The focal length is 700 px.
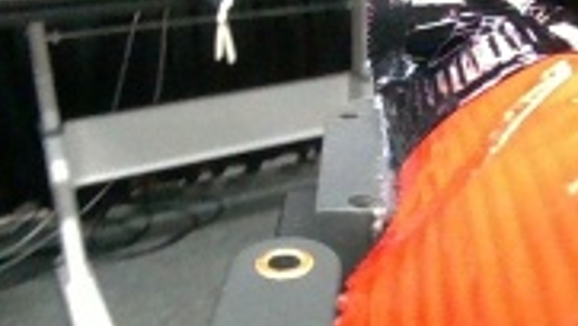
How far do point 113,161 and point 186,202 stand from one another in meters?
0.41

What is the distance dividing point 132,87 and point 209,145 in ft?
0.85

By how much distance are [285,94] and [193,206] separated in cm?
46.5

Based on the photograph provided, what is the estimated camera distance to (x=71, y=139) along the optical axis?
1569 mm

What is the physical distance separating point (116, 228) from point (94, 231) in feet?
0.18

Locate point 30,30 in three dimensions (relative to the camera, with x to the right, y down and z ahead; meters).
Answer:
(-0.484, -0.254, 1.368)

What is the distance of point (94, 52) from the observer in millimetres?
1710

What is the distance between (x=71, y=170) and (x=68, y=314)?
308 mm

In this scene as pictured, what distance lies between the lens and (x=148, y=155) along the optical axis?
1648mm

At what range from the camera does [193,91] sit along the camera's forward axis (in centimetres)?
182.8

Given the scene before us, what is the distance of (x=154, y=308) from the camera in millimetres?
1586

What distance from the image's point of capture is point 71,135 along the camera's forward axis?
156.7cm

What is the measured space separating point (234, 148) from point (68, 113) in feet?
1.28

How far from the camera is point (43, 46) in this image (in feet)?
4.58

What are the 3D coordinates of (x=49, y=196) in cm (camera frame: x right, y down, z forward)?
(-63.2, 8.5, 196.3)

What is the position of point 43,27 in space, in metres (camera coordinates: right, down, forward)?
(-0.508, -0.287, 1.506)

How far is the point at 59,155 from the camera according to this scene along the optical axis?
1.51 meters

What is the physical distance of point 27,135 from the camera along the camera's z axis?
188.8cm
